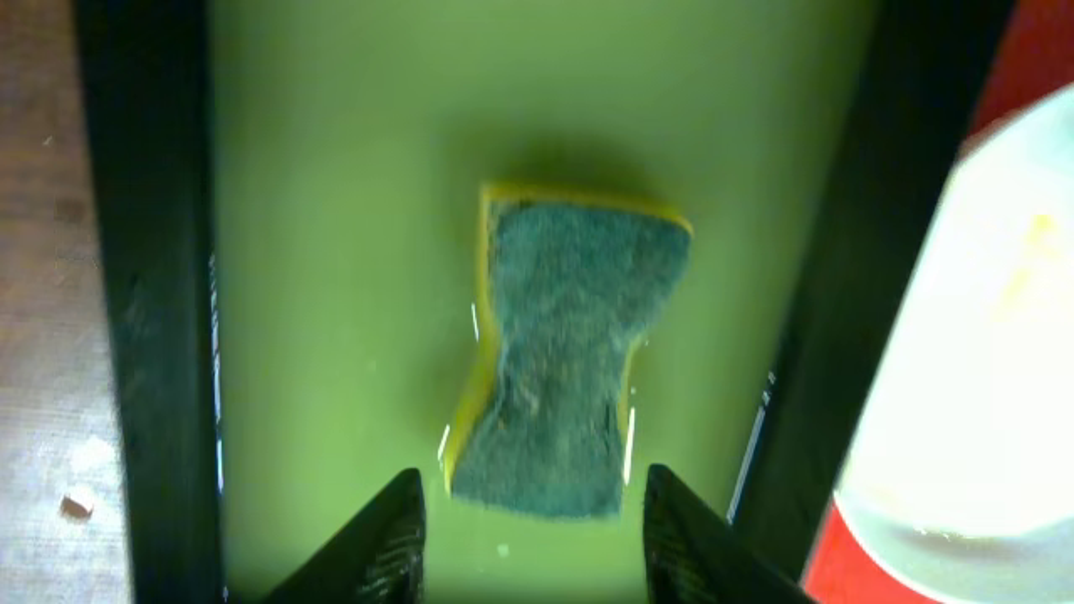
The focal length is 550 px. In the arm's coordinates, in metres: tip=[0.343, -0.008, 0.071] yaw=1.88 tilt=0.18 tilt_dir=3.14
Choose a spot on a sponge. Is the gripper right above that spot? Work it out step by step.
Sponge: at (579, 252)
Going straight down, the gripper lands at: (524, 372)
Error right in the picture ≈ 0.014 m
Error up in the picture ≈ 0.033 m
Picture right, in the arm's axes = (cos(yaw), sin(yaw)) = (cos(1.88), sin(1.88)) = (-0.304, 0.953)
Picture up, in the arm's axes = (-sin(yaw), cos(yaw)) = (-0.953, -0.304)
Move = error right × picture right + error up × picture up = 0.014 × (-0.304, 0.953) + 0.033 × (-0.953, -0.304) = (-0.036, 0.003) m
Goal = tip + move = (0.343, -0.008) + (-0.036, 0.003) = (0.307, -0.005) m
Distance to move = √((-0.036)² + 0.003²) = 0.036 m
Lined up (within 0.02 m)? 0.036 ≥ 0.02, so no
